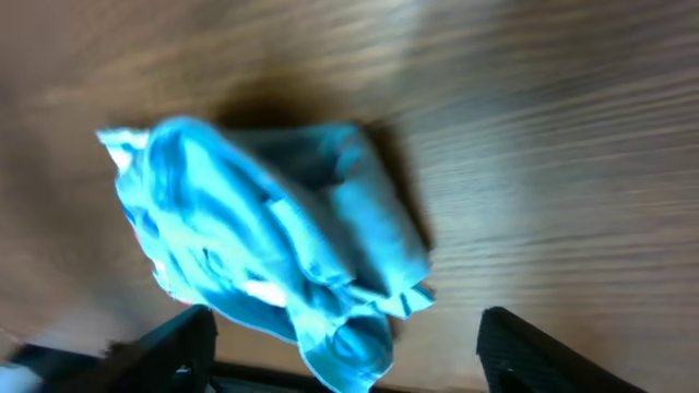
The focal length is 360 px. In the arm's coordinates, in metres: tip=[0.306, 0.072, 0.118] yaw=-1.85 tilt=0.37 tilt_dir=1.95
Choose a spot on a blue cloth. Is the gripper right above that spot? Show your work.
Blue cloth: pixel (265, 207)
Spot straight below the gripper: (416, 124)
Error right in the image ≈ -0.058 m
Error up in the image ≈ -0.020 m
Image right, in the arm's axes = (cos(yaw), sin(yaw)) = (cos(-1.85), sin(-1.85)) = (-0.276, -0.961)
Image up, in the arm's axes = (-sin(yaw), cos(yaw)) = (0.961, -0.276)
Move = error right × image right + error up × image up = -0.058 × (-0.276, -0.961) + (-0.020) × (0.961, -0.276) = (-0.003, 0.061) m
Goal = tip + move = (0.306, 0.072) + (-0.003, 0.061) = (0.303, 0.133) m
Distance to move = √((-0.003)² + 0.061²) = 0.061 m
Lined up (within 0.02 m)? 0.061 ≥ 0.02, so no
